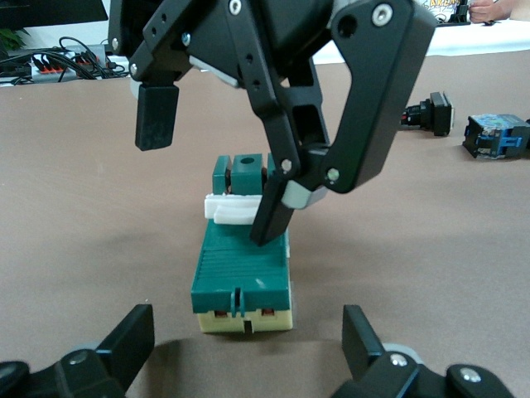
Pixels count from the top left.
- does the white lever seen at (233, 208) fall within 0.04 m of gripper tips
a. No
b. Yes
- a
